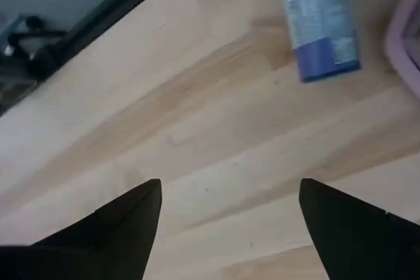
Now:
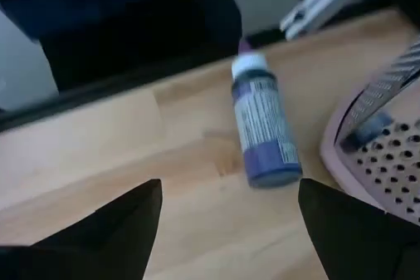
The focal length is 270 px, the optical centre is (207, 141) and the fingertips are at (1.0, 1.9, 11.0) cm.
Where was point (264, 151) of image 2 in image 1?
[314, 51]
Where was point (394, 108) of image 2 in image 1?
out of view
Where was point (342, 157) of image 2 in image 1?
[412, 50]
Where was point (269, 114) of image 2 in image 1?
[319, 7]
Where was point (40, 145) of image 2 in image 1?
[107, 62]
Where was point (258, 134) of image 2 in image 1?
[307, 31]
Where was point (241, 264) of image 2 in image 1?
[297, 147]
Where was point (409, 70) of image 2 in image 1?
out of view
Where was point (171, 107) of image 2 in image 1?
out of view
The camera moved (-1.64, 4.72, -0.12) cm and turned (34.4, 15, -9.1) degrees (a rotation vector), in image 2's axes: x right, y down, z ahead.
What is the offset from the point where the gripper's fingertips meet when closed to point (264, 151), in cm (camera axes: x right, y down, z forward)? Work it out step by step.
In image 1: (314, 51)
Lens distortion: small
Corrected for the turn = (314, 51) rotated by (-34.4, -15, 9.1) degrees = (236, 231)
Parallax in y = 231 − 151 = 80 px
Pixels from centre = 231 − 141 = 90 px
Depth = (focal length × move down − pixels from centre × move ahead) ÷ parallax = (270 × 4.72 − 90 × (-0.12)) ÷ 80 = (1274.4 − (-10.8)) ÷ 80 = 1285.2 ÷ 80 = 16.1 cm
Right of the camera = (x − centre x) × depth ÷ focal length = (264 − 207) × 16.1 ÷ 270 = 3.4 cm
Down from the camera = (y − centre y) × depth ÷ focal length = (151 − 141) × 16.1 ÷ 270 = 0.6 cm
From the fingertips = (right, down, depth) − fingertips = (3.4, 0.6, 16.1) − (1.0, 1.9, 11.0) = (2.4, -1.3, 5.1) cm
Between the fingers? no
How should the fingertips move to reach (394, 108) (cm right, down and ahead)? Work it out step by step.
In image 1: out of view, so can't triangulate
Depth by eye ≈ 12.4 cm
Right of the camera = (x − centre x) × depth ÷ focal length = (394 − 207) × 12.4 ÷ 270 = 8.6 cm
Down from the camera = (y − centre y) × depth ÷ focal length = (108 − 141) × 12.4 ÷ 270 = -1.5 cm
From the fingertips = (right, down, depth) − fingertips = (8.6, -1.5, 12.4) − (1.0, 1.9, 11.0) = (7.6, -3.4, 1.4) cm
Between the fingers? no
